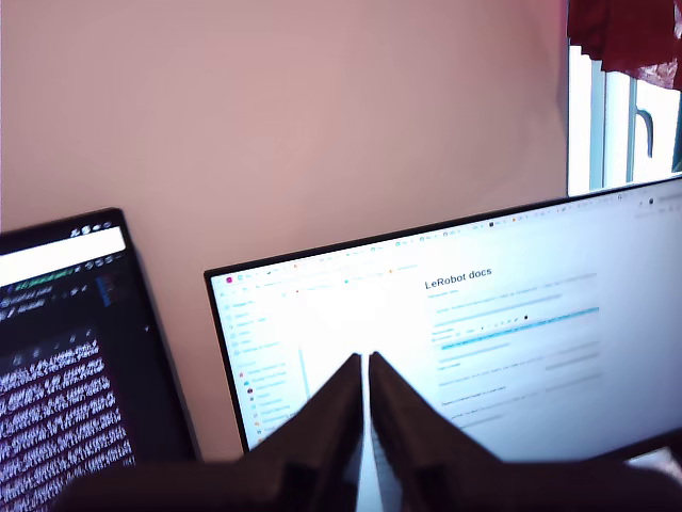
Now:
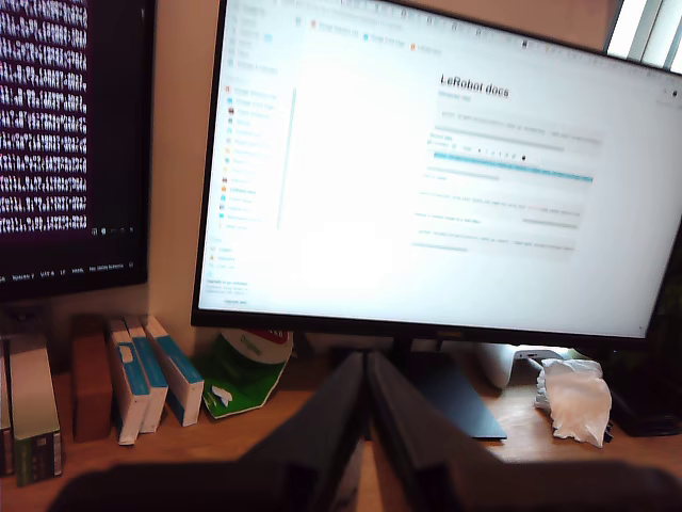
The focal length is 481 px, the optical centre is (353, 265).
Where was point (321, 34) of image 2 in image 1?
[306, 297]
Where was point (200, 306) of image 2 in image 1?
out of view
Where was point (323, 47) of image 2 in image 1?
[312, 306]
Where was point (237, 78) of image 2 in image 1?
[246, 363]
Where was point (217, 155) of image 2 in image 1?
[248, 429]
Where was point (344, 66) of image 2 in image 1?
[336, 313]
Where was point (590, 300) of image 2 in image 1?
[636, 408]
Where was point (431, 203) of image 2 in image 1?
[453, 389]
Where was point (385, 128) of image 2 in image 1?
[389, 346]
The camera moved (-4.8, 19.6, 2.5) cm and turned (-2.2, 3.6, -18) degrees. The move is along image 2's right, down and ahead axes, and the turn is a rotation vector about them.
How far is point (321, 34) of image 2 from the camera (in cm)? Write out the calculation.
Match in image 1: (306, 297)
Lens distortion: small
With the camera's turn undone = (306, 297) rotated by (2.2, -3.6, 18) degrees = (271, 258)
Disparity in y = 258 - 34 = 224 px
Pixels from centre = 258 - 265 = -7 px
Depth = (focal length * move down - pixels from centre * move ahead) / disparity = (481 * 19.6 - (-7) * 2.5) / 224 = (9427.6 - (-17.5)) / 224 = 9445.1 / 224 = 42.2 cm
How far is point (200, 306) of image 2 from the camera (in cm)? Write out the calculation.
Match in image 1: out of view, so can't triangulate
Depth by eye ~ 46.3 cm
